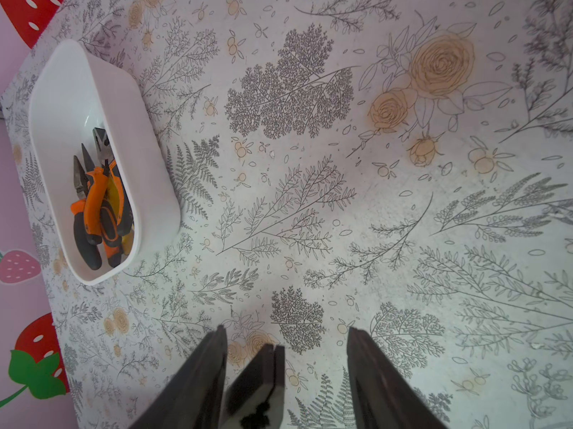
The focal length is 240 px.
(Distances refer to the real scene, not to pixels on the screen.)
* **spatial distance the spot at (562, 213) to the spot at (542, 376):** 10cm
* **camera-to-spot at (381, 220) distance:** 20cm
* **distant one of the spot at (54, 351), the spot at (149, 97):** the spot at (54, 351)
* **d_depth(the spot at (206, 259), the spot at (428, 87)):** 11cm
